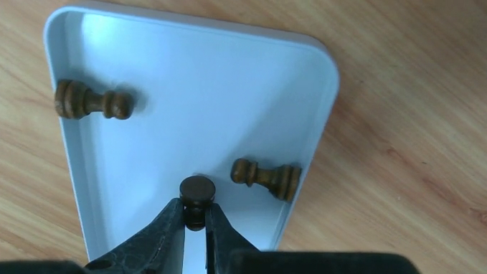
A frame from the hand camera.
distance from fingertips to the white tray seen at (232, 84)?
approximately 6.3 centimetres

